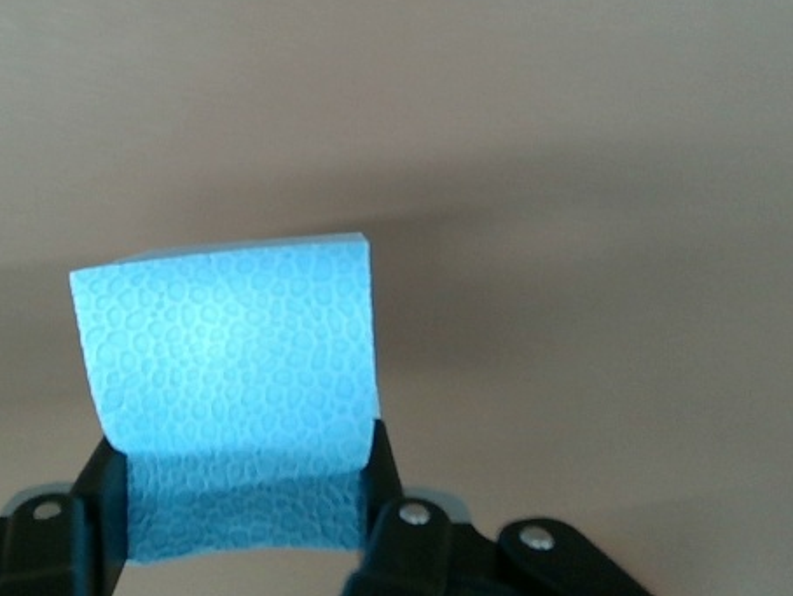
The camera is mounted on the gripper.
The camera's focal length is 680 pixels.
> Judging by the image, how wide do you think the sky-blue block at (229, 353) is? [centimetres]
Approximately 5.5 centimetres
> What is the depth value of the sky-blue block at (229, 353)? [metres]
Approximately 0.132 metres
